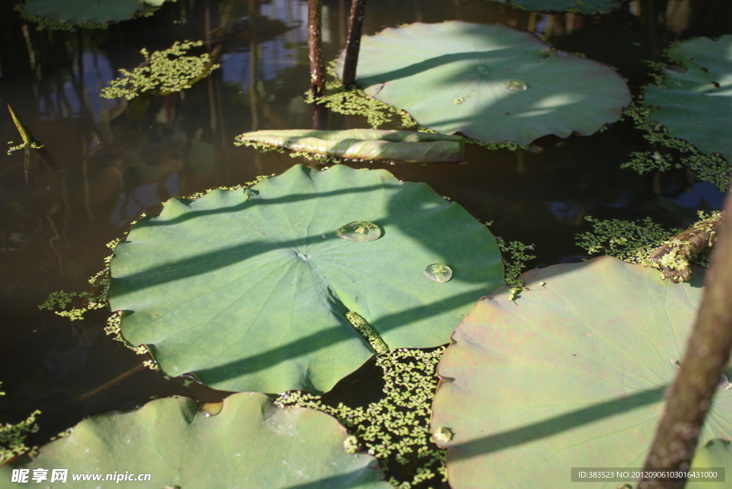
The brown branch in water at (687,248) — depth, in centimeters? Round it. The brown branch in water at (687,248) sits about 51 cm away.
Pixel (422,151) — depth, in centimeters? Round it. Pixel (422,151) sits about 64 cm away.
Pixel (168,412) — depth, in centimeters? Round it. Pixel (168,412) sits about 43 cm away.
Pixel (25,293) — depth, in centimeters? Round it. Pixel (25,293) sits about 52 cm away.
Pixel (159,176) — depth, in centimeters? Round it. Pixel (159,176) sits about 63 cm away.
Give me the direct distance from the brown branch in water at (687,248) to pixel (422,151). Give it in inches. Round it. They're about 9 in apart.
